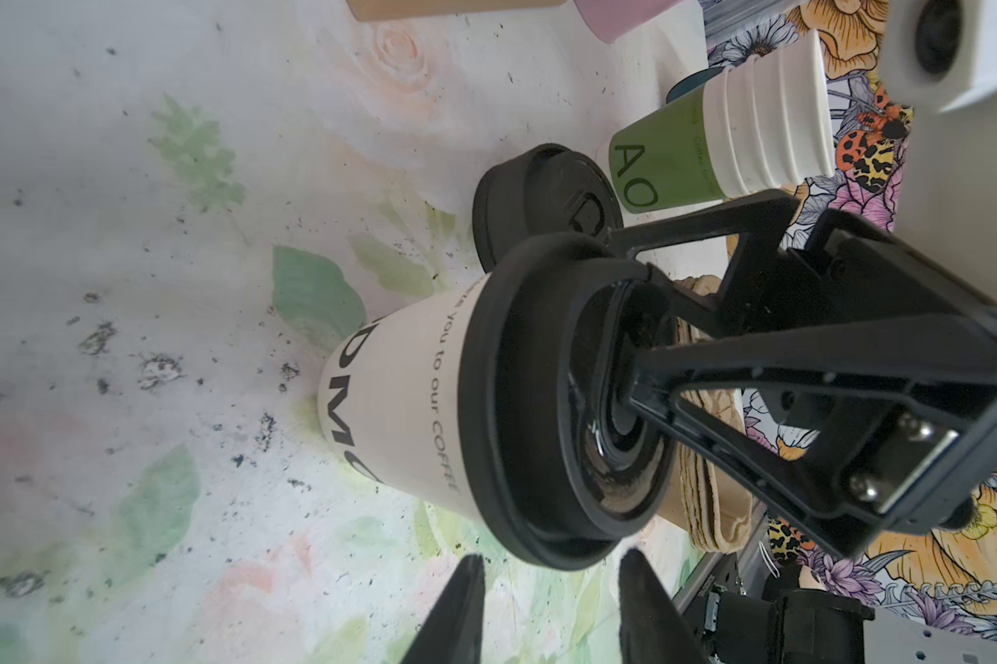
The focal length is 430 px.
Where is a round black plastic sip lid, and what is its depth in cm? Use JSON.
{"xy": [542, 193], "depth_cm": 22.8}
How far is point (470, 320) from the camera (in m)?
0.104
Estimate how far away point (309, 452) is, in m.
0.168
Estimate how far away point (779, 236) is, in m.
0.177
